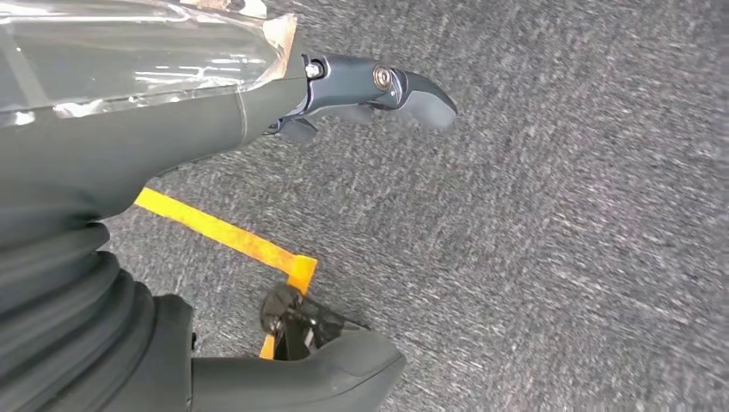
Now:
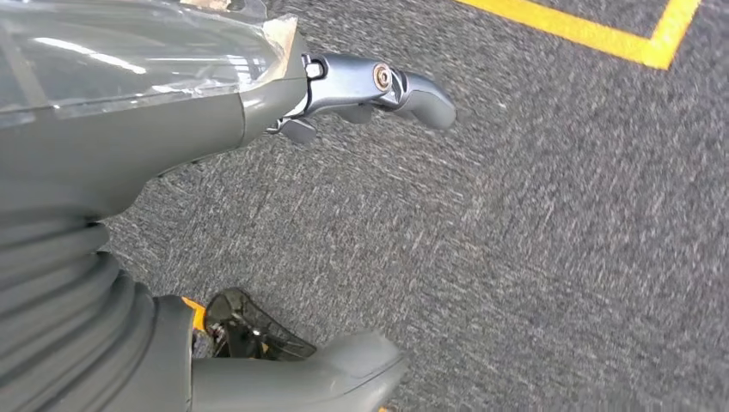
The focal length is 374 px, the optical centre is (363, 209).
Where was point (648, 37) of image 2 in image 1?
out of view
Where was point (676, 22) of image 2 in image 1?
out of view
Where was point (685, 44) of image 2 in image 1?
out of view
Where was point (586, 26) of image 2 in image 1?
out of view
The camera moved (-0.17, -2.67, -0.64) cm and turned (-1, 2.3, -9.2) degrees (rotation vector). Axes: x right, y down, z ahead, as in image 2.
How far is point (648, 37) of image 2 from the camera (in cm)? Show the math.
Match in image 1: out of view, so can't triangulate
Estimated depth: about 57.4 cm
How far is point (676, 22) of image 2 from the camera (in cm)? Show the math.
Match in image 1: out of view, so can't triangulate
Estimated depth: about 56.8 cm
